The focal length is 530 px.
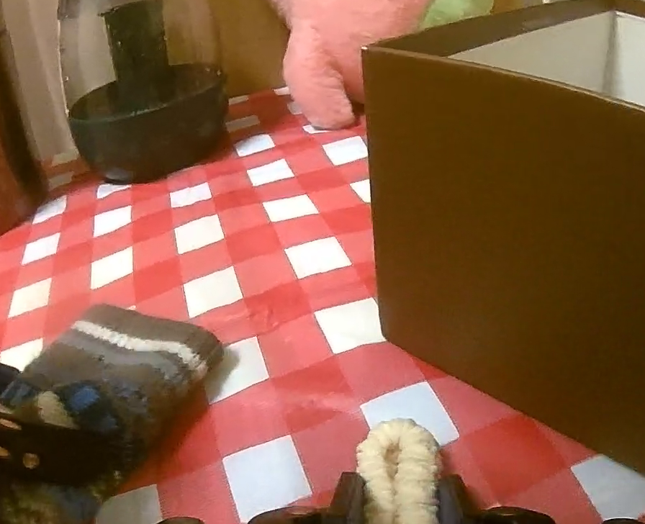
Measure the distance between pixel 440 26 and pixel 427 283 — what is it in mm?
90

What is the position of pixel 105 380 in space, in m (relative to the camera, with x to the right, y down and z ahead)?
(-0.085, 0.042, 0.194)

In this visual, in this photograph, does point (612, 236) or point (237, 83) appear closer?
point (612, 236)

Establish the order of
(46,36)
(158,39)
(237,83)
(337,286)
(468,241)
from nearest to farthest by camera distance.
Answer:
(468,241) → (337,286) → (158,39) → (237,83) → (46,36)

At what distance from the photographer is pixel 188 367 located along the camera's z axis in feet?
0.662

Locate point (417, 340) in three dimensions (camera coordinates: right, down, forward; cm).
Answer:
(3.6, 2.9, 19.9)

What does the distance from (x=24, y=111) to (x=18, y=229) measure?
93 millimetres

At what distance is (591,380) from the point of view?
5.71 inches

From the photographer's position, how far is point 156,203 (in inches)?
13.56

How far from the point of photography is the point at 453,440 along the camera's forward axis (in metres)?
0.173

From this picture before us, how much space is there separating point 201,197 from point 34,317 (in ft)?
0.425

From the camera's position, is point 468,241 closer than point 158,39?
Yes

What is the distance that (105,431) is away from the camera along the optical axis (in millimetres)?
176

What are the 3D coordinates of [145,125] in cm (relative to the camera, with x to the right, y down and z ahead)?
(-12.3, -9.7, 35.1)

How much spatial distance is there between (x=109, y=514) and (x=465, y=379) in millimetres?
141

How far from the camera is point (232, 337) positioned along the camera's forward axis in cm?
23.2

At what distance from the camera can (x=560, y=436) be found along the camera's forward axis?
166 millimetres

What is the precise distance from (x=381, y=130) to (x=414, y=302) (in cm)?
6.4

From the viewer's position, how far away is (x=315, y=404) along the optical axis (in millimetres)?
194

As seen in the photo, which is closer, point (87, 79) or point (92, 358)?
point (92, 358)

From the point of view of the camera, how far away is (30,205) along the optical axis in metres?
0.372

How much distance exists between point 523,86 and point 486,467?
0.119m

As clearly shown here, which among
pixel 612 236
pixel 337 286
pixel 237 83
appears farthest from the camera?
pixel 237 83
